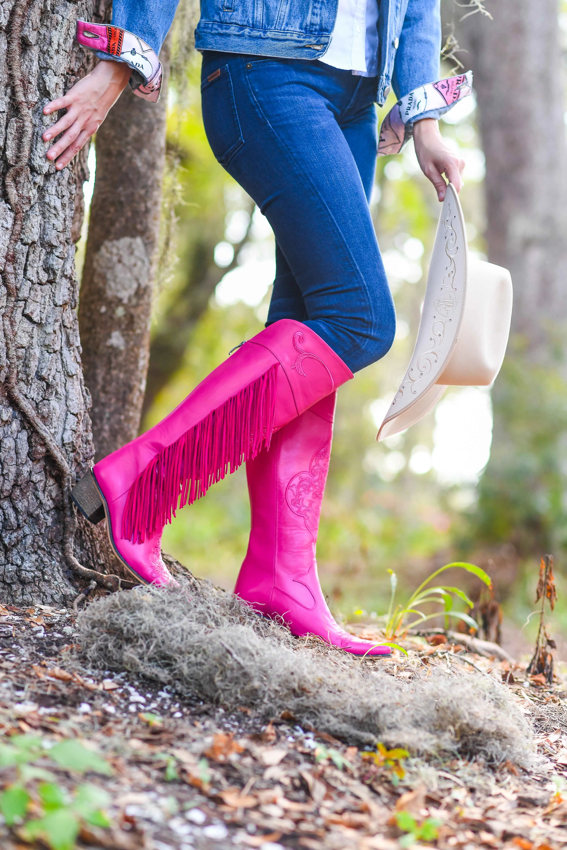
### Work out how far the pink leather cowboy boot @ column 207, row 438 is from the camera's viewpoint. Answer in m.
That's 1.550 m.

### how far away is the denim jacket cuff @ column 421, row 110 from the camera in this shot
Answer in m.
Roughly 1.659 m.

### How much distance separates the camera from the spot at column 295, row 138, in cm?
The camera is 151.9 cm from the spot at column 295, row 138.

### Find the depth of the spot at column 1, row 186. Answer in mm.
Around 1530 mm.

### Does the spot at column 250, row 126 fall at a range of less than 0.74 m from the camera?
no

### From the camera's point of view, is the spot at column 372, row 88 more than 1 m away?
yes

